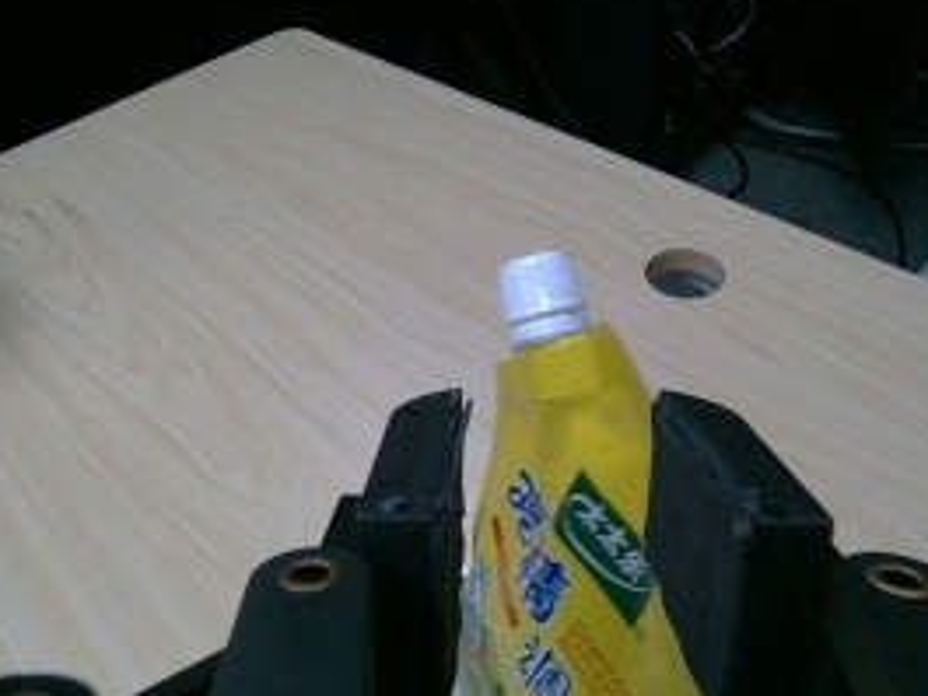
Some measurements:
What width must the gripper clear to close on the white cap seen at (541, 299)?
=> 0.018 m
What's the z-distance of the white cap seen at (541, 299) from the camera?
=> 0.184 m
